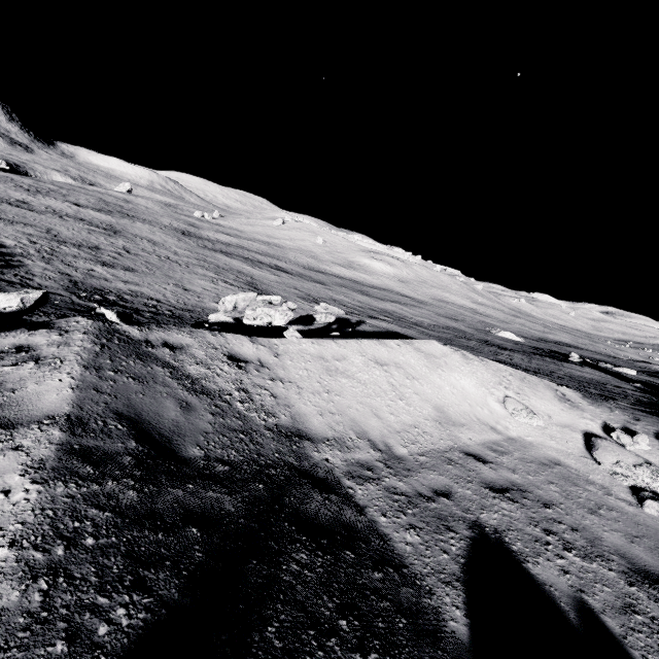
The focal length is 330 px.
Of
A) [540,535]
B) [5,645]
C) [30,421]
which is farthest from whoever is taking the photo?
[540,535]

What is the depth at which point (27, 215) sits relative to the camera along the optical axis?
4119cm

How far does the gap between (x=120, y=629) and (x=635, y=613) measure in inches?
235

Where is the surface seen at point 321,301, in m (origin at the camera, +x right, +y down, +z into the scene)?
(-1.05, -3.86, 44.97)

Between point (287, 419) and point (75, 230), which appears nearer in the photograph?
point (287, 419)

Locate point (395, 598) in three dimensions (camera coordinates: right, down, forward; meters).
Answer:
(0.72, 2.93, 3.58)

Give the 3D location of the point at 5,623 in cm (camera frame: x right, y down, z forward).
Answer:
(-205, 186, 209)

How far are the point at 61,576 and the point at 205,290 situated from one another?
3231 centimetres

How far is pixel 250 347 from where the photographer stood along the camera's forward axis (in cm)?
790

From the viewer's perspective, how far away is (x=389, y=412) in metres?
7.77

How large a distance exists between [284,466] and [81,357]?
11.8 ft

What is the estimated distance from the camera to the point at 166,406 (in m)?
5.09

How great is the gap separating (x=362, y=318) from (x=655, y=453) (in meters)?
33.4

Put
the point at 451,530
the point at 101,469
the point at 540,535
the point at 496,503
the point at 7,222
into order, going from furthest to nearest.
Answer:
the point at 7,222 > the point at 496,503 > the point at 540,535 > the point at 451,530 > the point at 101,469

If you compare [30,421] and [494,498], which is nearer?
[30,421]

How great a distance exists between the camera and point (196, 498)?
372 cm

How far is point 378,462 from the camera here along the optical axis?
6.23 meters

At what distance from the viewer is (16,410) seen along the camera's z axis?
4.02 meters

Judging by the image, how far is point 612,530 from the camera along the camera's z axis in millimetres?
5855

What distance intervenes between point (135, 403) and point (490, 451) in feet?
24.5

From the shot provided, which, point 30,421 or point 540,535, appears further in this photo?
point 540,535

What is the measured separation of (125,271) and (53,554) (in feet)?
111

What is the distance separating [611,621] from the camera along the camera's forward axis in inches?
160
